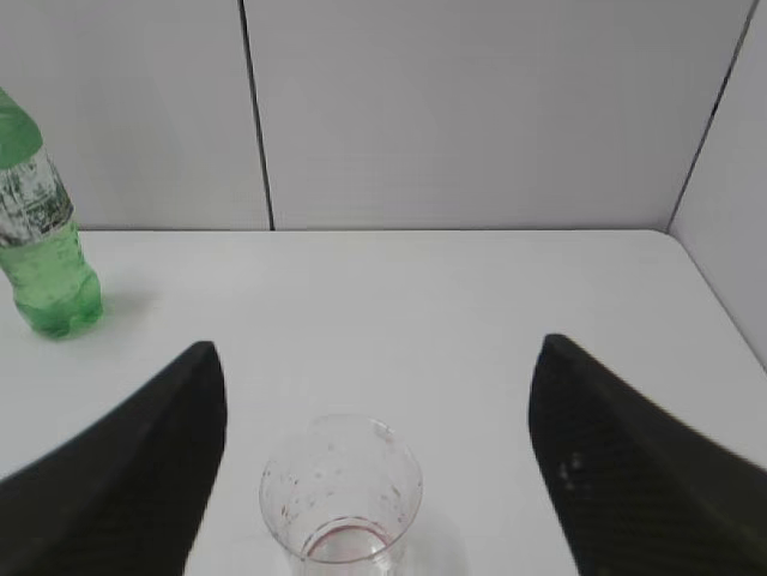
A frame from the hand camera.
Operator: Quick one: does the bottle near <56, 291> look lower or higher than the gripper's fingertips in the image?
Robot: higher
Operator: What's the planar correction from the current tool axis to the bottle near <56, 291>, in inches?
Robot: left 9.0 in / down 4.8 in
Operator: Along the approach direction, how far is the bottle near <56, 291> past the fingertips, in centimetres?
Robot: ~29.1 cm
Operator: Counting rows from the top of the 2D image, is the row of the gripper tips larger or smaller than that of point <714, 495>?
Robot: smaller
